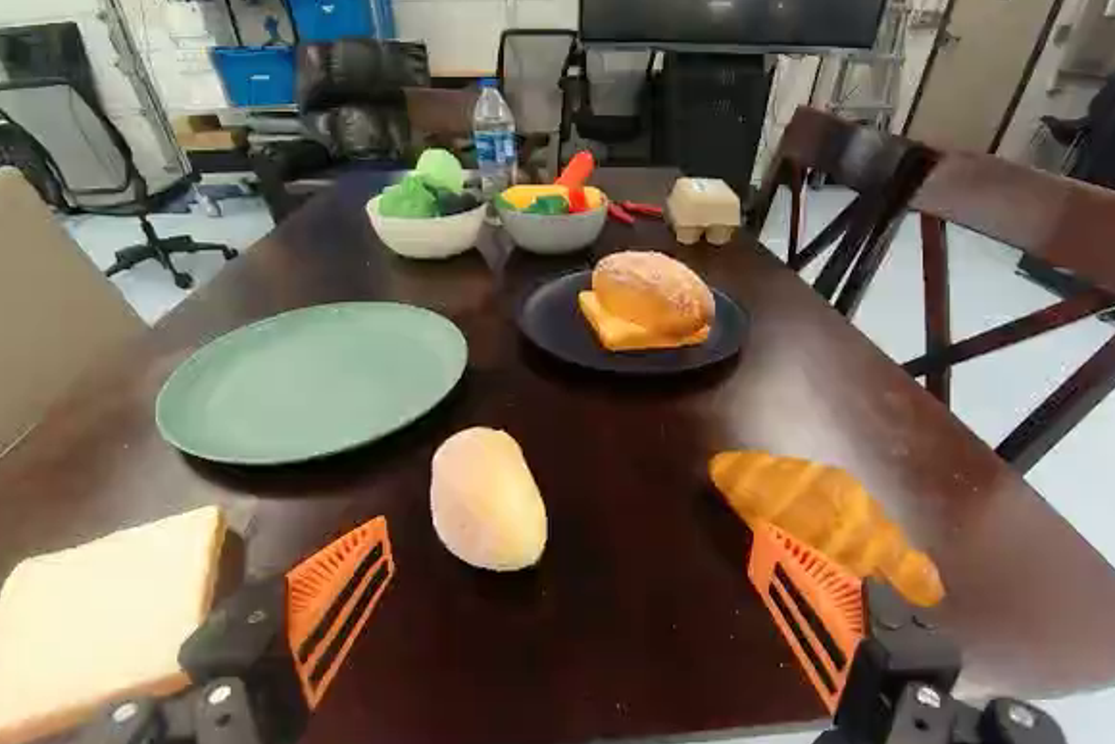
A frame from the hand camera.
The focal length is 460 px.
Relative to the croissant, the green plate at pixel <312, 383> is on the left in the image.
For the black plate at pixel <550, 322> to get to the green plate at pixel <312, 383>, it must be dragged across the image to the left.
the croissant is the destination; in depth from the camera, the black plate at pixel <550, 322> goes closer
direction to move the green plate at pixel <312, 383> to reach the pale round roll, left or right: right
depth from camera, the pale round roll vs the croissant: farther
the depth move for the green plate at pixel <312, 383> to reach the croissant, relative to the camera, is closer
